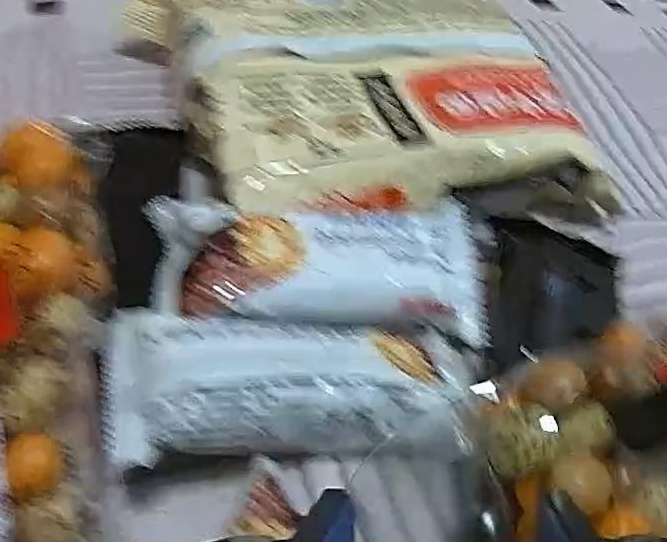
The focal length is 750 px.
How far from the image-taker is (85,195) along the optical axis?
7.84 inches

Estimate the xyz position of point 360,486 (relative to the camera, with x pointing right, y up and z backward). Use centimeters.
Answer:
(0.6, -5.5, -18.8)

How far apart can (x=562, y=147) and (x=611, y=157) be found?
0.074m

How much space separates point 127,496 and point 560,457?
10.5 cm

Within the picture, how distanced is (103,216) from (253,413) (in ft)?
0.263

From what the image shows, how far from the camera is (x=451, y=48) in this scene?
263 millimetres

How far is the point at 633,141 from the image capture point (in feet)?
1.041

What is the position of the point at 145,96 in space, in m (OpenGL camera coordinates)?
(-0.073, 0.067, -0.278)

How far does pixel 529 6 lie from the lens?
0.387 metres

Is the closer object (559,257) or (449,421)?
(449,421)

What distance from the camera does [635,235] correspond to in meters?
0.273

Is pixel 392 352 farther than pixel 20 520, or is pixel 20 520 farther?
pixel 392 352

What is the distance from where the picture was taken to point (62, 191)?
18.8cm

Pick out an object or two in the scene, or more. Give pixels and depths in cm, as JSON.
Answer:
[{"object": "beige packet", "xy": [372, 106], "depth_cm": 23.7}]

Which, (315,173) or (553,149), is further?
(553,149)

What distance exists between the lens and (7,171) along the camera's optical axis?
19.0 cm

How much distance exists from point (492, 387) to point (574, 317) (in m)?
0.043

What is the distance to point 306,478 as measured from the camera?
0.187 metres
